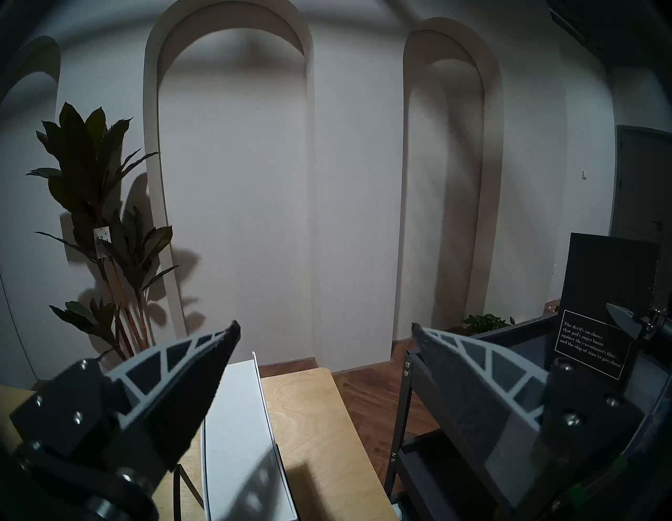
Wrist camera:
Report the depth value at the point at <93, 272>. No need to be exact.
110 cm
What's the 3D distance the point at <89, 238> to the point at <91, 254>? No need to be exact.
9 cm
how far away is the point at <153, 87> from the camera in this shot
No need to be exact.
107 cm
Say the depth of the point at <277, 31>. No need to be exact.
120 cm
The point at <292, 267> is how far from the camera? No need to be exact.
157 cm
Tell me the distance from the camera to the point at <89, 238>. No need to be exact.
89 cm
